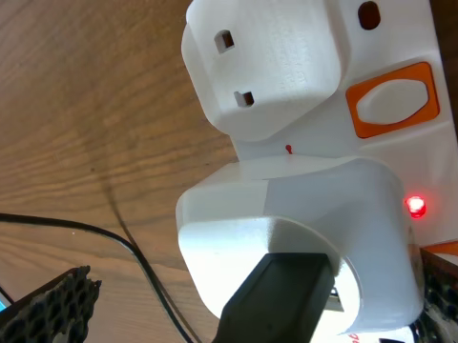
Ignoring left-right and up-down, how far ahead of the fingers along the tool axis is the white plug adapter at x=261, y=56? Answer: 2.4 centimeters.
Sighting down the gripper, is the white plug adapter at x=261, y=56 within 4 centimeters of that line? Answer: No.
